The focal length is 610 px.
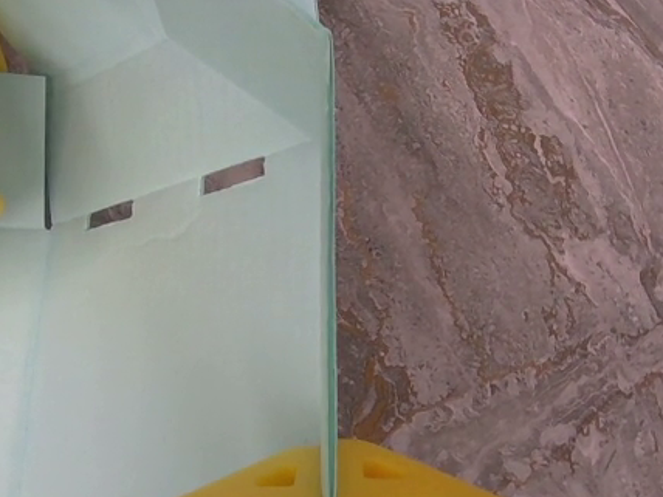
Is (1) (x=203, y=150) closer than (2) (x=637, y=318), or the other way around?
(1) (x=203, y=150)

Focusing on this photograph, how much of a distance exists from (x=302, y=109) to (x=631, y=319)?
201 mm

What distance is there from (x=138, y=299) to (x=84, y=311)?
1.9cm

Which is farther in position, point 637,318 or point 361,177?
point 637,318

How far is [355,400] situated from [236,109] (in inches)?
4.46

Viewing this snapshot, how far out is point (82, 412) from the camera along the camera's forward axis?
14.4cm

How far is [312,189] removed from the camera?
12.4 centimetres

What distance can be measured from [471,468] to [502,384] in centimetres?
3.4

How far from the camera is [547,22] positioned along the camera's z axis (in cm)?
28.7

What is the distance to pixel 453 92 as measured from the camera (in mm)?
256

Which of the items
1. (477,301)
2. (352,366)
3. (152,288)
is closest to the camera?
(152,288)

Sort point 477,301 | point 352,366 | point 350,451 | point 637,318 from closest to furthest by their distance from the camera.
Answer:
point 350,451 → point 352,366 → point 477,301 → point 637,318

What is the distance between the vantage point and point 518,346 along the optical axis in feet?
0.779

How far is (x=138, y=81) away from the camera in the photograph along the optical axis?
0.517ft

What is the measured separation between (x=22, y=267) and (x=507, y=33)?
225 millimetres

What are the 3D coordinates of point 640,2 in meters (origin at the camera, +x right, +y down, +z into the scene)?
(0.162, -0.129, 0.317)

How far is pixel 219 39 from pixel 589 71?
8.52 inches

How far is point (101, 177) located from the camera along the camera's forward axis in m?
0.160

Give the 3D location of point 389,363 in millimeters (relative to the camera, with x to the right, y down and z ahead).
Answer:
(21, 41, 216)

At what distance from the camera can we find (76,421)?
144 millimetres

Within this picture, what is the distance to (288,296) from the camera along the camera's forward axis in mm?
122

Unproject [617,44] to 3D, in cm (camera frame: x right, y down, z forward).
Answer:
(14.3, -10.2, 30.2)

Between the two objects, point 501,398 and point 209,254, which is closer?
point 209,254
